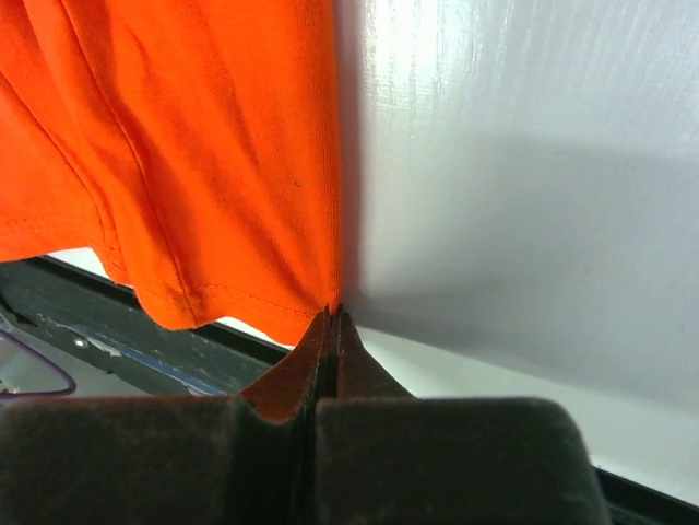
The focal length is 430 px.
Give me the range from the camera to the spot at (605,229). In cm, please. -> 8.9cm
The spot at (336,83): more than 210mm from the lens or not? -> nope
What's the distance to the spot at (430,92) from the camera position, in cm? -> 8.6cm
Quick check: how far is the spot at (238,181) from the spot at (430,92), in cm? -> 6.3cm
